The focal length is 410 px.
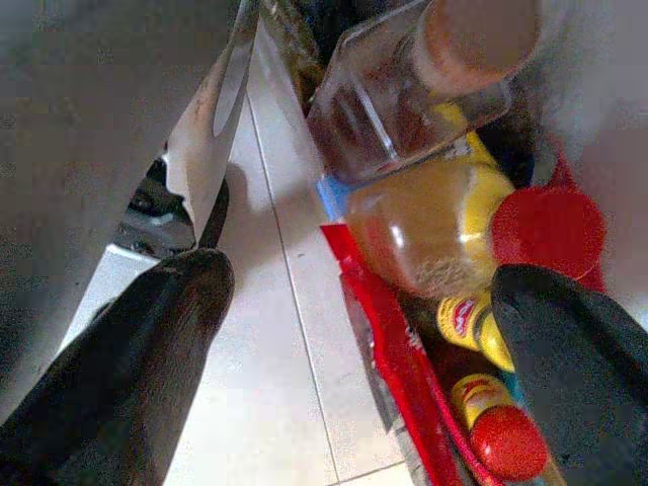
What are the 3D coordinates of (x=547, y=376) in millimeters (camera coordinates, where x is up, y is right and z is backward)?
(-27, 43, -79)

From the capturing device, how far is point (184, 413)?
7.6 centimetres

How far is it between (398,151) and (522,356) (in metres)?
0.10

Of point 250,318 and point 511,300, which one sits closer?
point 511,300

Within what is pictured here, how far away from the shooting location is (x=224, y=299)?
0.09 m

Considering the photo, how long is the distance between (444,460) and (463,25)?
23.6cm

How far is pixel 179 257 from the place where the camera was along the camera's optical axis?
3.25 inches

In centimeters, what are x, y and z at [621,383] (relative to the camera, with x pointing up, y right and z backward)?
(-2.2, 4.4, -6.1)

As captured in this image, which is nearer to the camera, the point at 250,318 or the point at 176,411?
the point at 176,411

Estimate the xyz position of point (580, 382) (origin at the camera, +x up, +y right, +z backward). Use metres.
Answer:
(-0.024, 0.044, -0.069)

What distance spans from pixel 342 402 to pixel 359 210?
1.435 ft

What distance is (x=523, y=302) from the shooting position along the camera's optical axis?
0.280ft

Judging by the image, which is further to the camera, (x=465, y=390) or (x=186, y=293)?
(x=465, y=390)

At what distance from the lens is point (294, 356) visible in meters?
0.59

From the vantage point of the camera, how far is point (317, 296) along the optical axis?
588 mm

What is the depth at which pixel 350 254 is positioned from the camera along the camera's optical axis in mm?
267

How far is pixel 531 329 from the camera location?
8.4 cm

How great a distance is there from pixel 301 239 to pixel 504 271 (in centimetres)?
49.8

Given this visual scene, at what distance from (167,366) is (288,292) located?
0.53m

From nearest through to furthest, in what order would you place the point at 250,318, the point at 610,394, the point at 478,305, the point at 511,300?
1. the point at 610,394
2. the point at 511,300
3. the point at 478,305
4. the point at 250,318

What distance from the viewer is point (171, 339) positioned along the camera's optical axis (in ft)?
0.21

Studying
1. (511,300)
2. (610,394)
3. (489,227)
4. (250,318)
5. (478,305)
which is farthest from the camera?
(250,318)

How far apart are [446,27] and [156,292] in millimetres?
105
